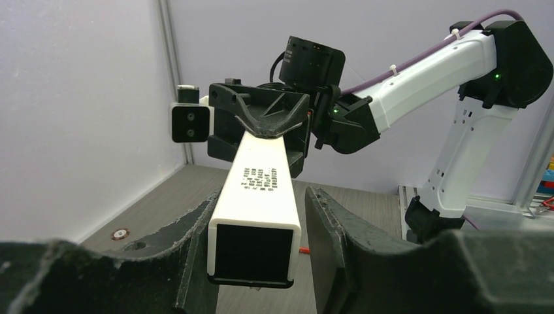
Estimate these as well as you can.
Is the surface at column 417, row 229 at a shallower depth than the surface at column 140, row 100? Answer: Yes.
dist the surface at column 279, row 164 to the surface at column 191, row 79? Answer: 86 centimetres.
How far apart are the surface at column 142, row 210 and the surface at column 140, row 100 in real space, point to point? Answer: 32 centimetres.
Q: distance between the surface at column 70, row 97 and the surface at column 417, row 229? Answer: 77 centimetres.
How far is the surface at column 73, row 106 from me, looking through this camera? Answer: 64 centimetres.
